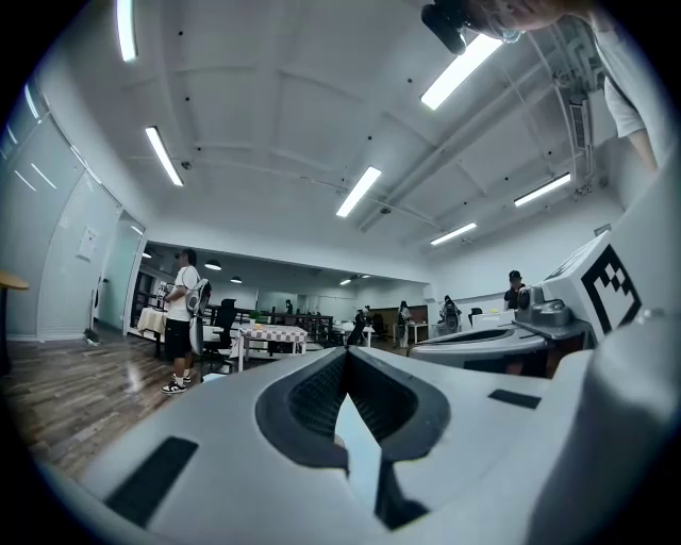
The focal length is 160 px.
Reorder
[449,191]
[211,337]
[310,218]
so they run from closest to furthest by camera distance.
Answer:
[211,337]
[449,191]
[310,218]

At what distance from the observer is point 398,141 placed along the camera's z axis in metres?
2.05

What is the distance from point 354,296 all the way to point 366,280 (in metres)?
0.69

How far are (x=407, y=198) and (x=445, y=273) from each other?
2897 mm

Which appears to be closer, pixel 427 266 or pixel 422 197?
pixel 422 197

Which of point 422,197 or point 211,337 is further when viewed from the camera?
point 422,197

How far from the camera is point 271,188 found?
10.421 feet

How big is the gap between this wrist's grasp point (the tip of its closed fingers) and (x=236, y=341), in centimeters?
241.4

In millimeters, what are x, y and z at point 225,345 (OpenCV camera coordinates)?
(-1741, 1128, 1960)

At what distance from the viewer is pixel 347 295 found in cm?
519.8

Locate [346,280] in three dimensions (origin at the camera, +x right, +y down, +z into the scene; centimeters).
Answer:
(14.9, 34.7, 525.5)

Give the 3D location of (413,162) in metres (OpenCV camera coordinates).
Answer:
(1.252, -1.889, 2.373)

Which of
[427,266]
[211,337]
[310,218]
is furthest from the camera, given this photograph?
[427,266]

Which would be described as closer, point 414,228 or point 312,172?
point 312,172

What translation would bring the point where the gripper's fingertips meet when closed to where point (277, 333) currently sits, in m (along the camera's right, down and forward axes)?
(-0.896, 0.825, 1.928)

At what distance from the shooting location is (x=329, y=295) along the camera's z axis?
5.08 meters

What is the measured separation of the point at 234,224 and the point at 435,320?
20.336 ft

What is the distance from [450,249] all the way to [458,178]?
2.73 metres

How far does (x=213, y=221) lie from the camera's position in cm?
289.8

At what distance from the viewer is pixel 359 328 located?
9.261ft

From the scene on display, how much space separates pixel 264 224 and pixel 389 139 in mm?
2992

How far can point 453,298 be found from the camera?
167.27 inches

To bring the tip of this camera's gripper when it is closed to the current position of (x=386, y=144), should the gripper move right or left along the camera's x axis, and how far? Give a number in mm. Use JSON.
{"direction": "right", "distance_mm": 709}

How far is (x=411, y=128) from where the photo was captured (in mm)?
1769

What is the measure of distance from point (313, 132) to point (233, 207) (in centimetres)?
241.3

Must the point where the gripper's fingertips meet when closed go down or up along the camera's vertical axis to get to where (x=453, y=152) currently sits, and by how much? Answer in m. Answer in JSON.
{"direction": "up", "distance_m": 1.838}

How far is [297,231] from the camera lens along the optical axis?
143.25 inches
